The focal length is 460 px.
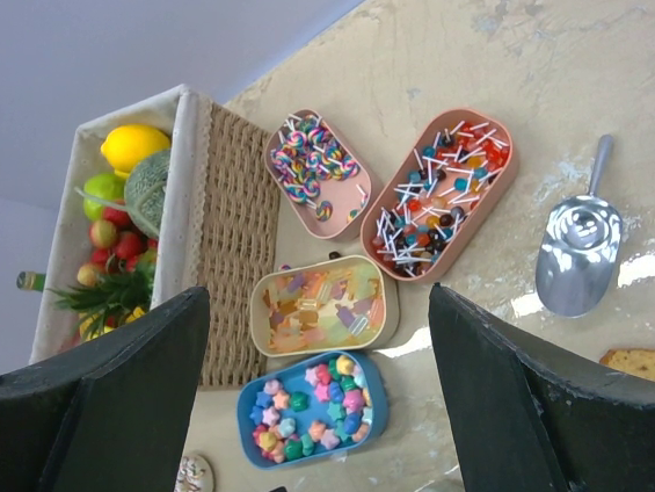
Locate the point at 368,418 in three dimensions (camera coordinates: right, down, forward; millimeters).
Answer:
(43, 184, 490)

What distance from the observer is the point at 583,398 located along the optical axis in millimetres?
63

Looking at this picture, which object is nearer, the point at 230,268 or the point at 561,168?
the point at 561,168

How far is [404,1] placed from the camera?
0.60 m

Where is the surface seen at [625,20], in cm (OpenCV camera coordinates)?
(29.4, -22.3, 44.7)

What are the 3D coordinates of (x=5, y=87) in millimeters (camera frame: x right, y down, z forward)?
(-482, -237, 664)

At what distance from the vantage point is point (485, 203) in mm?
457

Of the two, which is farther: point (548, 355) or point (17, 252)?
point (17, 252)

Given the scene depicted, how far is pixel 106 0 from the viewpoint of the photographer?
0.58 metres

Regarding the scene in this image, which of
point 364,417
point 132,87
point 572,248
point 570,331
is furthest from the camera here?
point 132,87

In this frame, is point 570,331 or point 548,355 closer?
point 548,355

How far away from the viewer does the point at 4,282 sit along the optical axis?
836 mm

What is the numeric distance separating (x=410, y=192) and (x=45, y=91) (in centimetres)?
58.2

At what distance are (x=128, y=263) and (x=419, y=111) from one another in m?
0.41

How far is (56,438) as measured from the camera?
63mm

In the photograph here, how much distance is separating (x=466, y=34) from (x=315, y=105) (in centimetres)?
21.9

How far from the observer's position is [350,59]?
63.2cm

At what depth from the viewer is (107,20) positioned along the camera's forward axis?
0.60 meters

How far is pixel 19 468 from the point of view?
0.06 metres

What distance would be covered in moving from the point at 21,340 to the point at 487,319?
93.9 centimetres

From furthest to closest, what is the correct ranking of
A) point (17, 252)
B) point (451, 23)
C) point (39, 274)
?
point (17, 252)
point (39, 274)
point (451, 23)

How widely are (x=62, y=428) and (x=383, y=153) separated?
536 millimetres

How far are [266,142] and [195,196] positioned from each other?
15.9 cm
